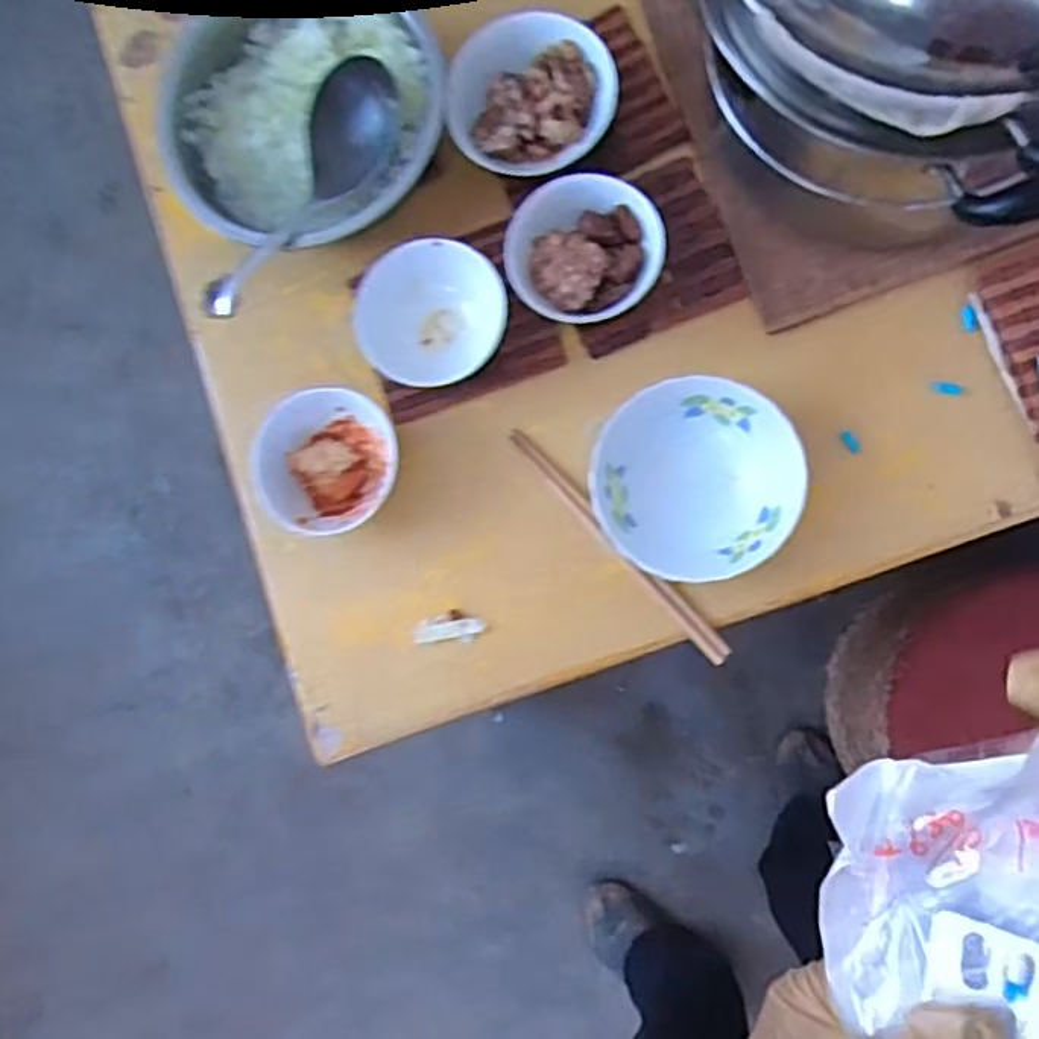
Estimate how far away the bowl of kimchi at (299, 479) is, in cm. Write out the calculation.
Endpoints: (249, 461), (398, 461)
Physical span ~ 11.6 cm
Apparent span = 398 - 249 = 149 px
Focal length ~ 880 px
Depth = focal length * physical span / apparent span = 880 * 11.6 / 149 = 68.5 cm
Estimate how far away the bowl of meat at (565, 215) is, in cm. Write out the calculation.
Endpoints: (502, 248), (666, 248)
Physical span ~ 12.4 cm
Apparent span = 666 - 502 = 164 px
Depth = focal length * physical span / apparent span = 880 * 12.4 / 164 = 66.5 cm
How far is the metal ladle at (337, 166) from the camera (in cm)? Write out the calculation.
Endpoints: (371, 57), (223, 319)
Physical span ~ 22.6 cm
Apparent span = sqrt((371 - 223)**2 + (319 - 57)**2) = 301 px
Depth = focal length * physical span / apparent span = 880 * 22.6 / 301 = 66.1 cm
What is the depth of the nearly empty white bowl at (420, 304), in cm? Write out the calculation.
Endpoints: (351, 313), (507, 313)
Physical span ~ 12.1 cm
Apparent span = 507 - 351 = 156 px
Depth = focal length * physical span / apparent span = 880 * 12.1 / 156 = 68.3 cm
